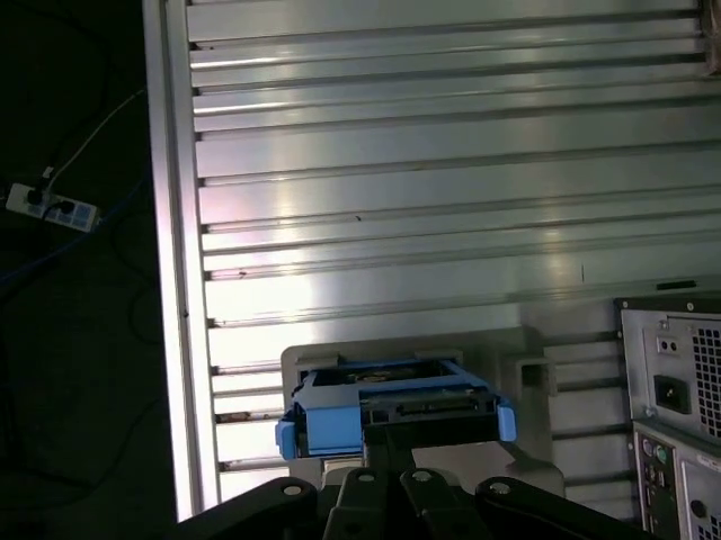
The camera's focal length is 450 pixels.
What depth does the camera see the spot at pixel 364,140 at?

Around 381 millimetres

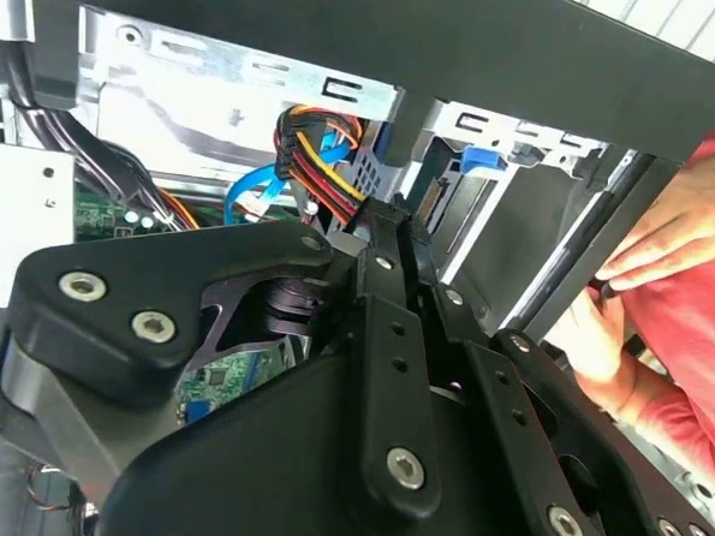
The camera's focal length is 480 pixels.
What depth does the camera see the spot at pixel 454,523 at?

Around 69 millimetres

